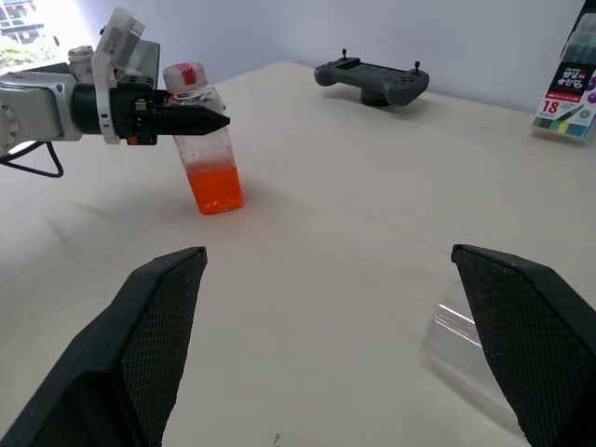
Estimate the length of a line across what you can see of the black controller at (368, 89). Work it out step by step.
Actual size ≈ 7.2 cm
Edges: (366, 105), (373, 65)
Apparent size = √((373 - 366)² + (105 - 65)²) = 41 px
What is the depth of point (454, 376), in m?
0.25
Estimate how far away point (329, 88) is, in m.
0.74
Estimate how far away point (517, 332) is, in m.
0.07
